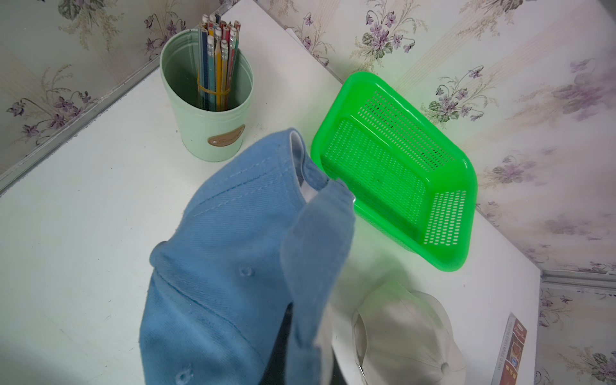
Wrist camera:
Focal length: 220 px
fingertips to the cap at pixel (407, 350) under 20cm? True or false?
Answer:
false
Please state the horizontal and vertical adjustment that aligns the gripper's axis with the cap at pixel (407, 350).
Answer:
16.1cm to the right, 27.2cm down
